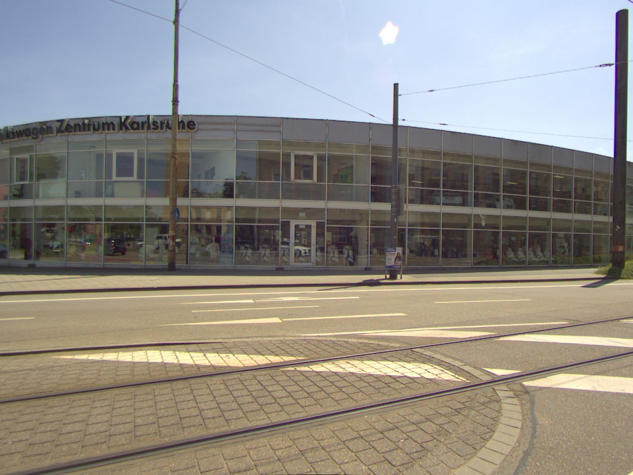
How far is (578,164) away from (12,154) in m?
33.2

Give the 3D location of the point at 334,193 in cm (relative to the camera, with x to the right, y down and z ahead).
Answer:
(87, -209, 1929)

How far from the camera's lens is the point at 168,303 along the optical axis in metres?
9.43

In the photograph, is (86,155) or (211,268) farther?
(86,155)

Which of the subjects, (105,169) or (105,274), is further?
(105,169)

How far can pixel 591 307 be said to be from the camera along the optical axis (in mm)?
8794

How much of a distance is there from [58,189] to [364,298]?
17.7 m

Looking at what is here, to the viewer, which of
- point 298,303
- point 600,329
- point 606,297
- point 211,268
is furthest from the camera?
point 211,268

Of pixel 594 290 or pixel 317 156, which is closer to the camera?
pixel 594 290

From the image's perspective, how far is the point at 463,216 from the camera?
74.0 ft

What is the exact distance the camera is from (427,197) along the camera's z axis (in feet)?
72.2

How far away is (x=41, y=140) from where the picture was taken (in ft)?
66.0

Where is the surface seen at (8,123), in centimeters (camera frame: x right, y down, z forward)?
(-1653, -585, 2098)

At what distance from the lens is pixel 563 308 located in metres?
8.68

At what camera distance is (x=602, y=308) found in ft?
28.5

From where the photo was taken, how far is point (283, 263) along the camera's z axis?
1890 centimetres

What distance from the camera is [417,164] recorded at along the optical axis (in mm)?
22962

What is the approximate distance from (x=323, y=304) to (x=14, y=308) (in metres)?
6.96

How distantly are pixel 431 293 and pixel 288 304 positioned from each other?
4.72 meters

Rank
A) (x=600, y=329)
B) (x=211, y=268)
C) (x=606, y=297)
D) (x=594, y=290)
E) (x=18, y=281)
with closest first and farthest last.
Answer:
(x=600, y=329) → (x=606, y=297) → (x=594, y=290) → (x=18, y=281) → (x=211, y=268)

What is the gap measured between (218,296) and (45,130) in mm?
15443

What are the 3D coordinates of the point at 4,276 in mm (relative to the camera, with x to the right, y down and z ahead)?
(-11703, 1395, 14640)

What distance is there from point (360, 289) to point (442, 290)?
2585 mm
